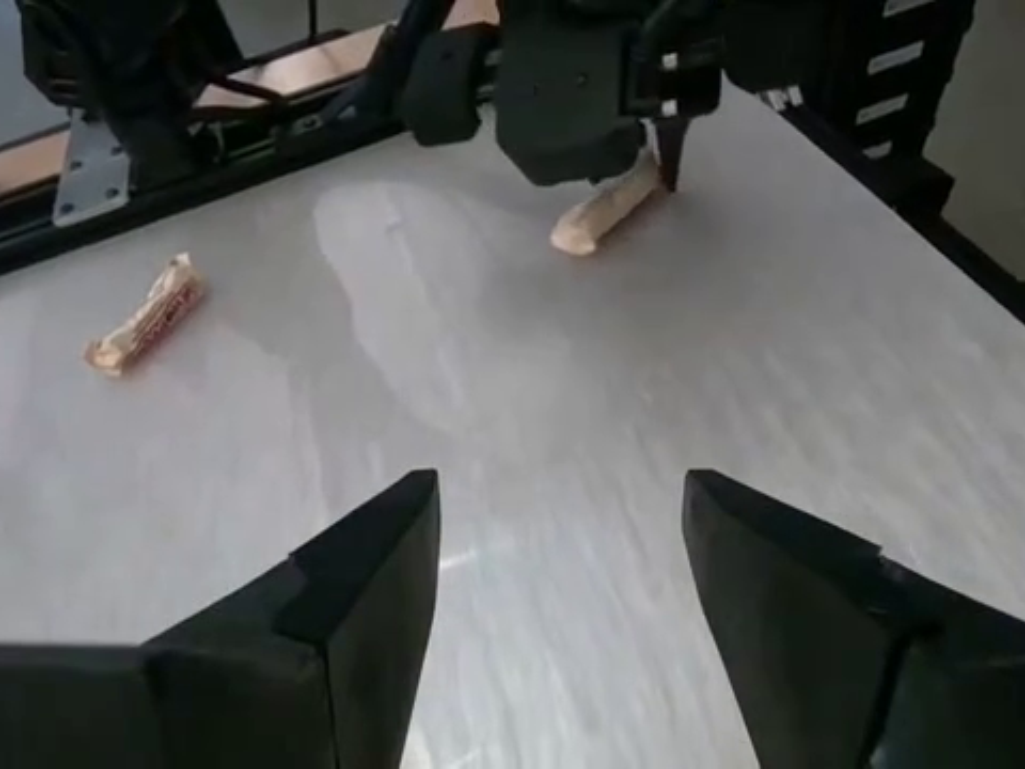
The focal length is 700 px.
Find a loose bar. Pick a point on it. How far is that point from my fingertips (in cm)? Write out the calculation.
Where the fingertips would meet: pixel (569, 513), depth ≈ 11.0 cm
Loose bar: pixel (139, 317), depth ≈ 37.1 cm
Forward = object depth - fingertip depth = 37.1 - 11.0 = 26.1 cm
Right of the fingertips ≈ -20.7 cm
Down from the fingertips ≈ -5.9 cm
Straight-line distance = sqrt(forward^2 + right^2 + down^2) = sqrt(26.1^2 + (-20.7)^2 + (-5.9)^2) = 33.8 cm
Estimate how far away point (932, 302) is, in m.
0.29
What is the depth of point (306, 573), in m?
0.07
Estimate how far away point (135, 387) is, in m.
0.36
